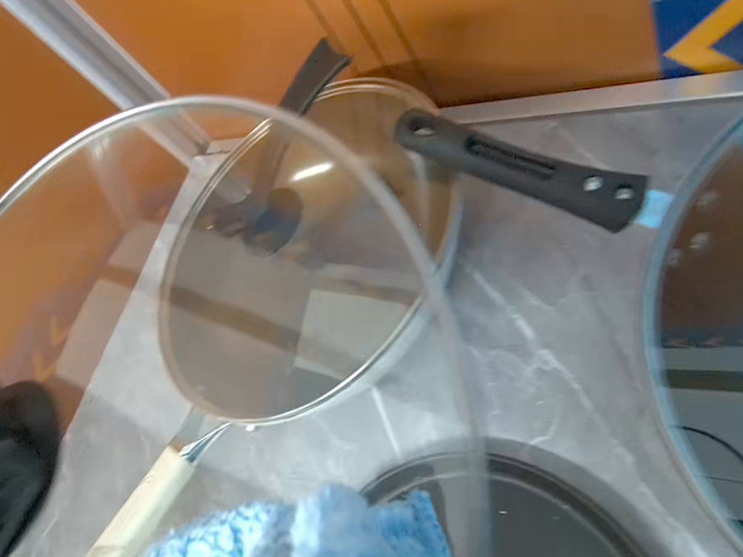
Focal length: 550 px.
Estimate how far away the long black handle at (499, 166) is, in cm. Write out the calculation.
Physical size ~ 16.3 cm
Opposite edges: (394, 135), (640, 208)
Size in pixels = sqrt((640 - 394)**2 + (208 - 135)**2) = 257 px
Distance from the camera = focal length * physical size / size in pixels = 550 * 16.3 / 257 = 34.9 cm
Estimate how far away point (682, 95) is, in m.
0.428
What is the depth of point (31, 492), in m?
0.131
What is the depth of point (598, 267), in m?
0.401
